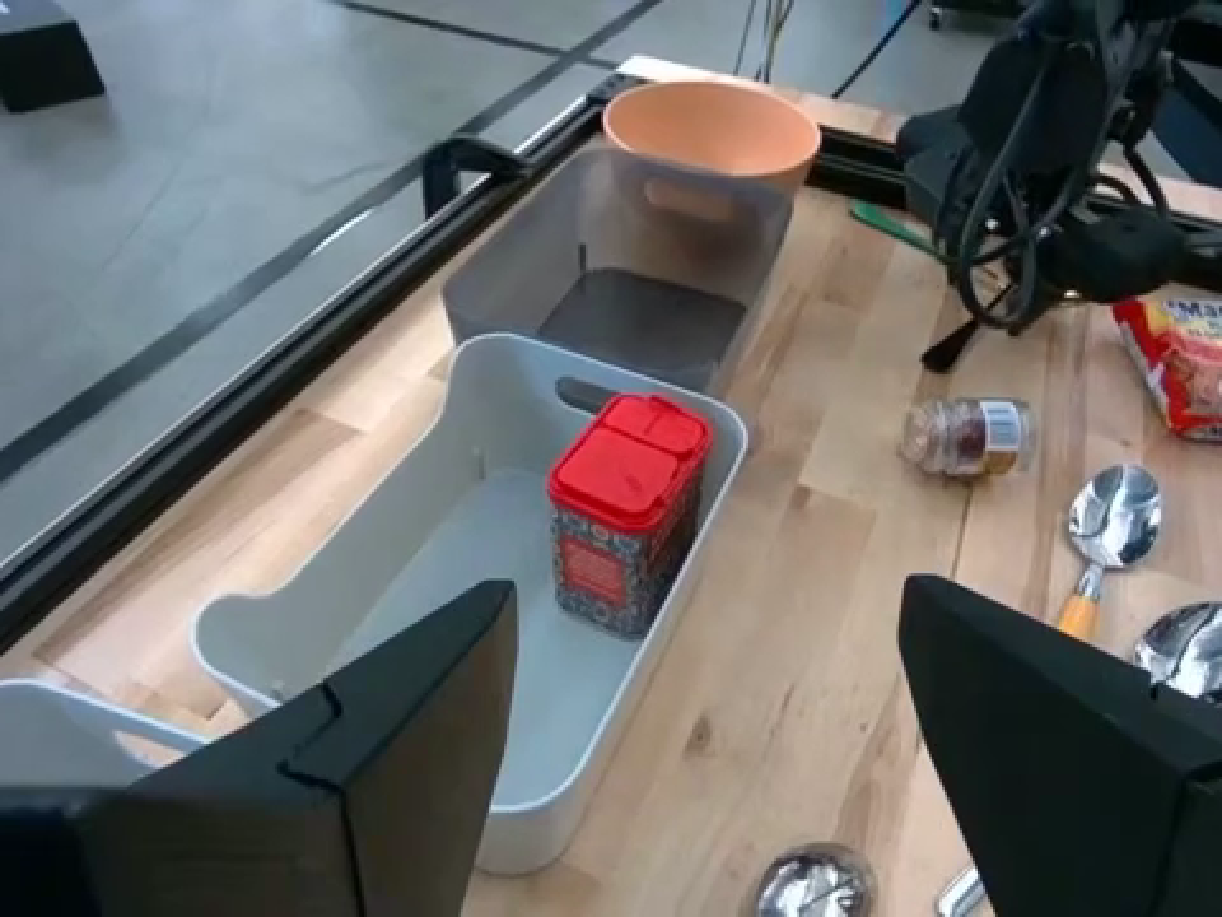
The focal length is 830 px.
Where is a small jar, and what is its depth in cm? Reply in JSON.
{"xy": [968, 436], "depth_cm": 42.6}
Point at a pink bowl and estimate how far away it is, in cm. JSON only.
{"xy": [711, 128], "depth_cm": 63.2}
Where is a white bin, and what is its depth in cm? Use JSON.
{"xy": [428, 510], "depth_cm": 38.6}
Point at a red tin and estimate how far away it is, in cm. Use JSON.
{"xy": [627, 505], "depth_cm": 30.5}
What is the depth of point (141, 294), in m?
2.012
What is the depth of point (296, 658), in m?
0.319
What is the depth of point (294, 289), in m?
2.060
